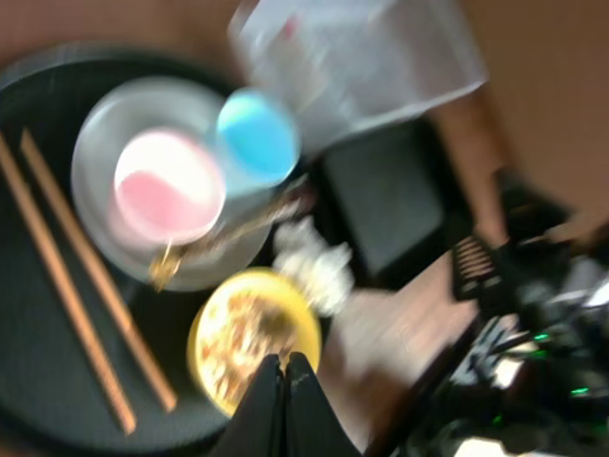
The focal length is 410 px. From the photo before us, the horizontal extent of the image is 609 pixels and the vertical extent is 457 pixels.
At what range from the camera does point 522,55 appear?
2.663 ft

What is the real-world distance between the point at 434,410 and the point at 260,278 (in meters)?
0.283

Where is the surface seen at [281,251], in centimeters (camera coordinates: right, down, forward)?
(-2.5, 2.4, 42.9)

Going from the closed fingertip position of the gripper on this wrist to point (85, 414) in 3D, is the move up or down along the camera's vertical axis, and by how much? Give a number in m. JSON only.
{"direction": "down", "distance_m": 0.101}

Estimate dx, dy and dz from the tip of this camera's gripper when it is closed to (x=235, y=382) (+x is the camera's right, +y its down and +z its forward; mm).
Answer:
(-55, 98, 254)

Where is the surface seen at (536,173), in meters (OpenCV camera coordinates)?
(0.479, -0.114, 0.868)

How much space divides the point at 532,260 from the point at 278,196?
0.253 m

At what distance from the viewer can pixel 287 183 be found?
458mm

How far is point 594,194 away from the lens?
0.813 metres

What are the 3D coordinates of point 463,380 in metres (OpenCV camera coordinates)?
(0.205, 0.196, 0.538)

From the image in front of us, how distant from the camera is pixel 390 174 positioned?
0.591 metres

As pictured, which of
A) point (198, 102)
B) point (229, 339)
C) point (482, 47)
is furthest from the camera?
point (482, 47)

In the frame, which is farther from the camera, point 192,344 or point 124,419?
point 192,344

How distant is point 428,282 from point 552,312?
244mm

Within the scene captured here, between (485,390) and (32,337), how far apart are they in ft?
1.473

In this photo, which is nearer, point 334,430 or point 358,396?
point 334,430

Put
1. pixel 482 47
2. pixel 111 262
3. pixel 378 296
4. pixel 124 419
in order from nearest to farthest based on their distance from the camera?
pixel 124 419
pixel 111 262
pixel 378 296
pixel 482 47

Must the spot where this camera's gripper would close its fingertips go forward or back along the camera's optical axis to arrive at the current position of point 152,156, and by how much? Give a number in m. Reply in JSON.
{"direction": "forward", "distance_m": 0.187}

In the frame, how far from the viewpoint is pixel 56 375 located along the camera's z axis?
28.6 cm

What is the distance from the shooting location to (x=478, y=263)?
348mm

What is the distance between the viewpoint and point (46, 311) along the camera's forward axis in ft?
0.958

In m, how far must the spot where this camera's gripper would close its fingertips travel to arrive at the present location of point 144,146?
0.228

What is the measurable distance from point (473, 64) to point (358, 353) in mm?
445

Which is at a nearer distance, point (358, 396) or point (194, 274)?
point (194, 274)

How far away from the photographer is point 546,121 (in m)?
0.822

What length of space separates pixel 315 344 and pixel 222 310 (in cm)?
9.7

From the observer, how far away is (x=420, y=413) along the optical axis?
49.6 cm
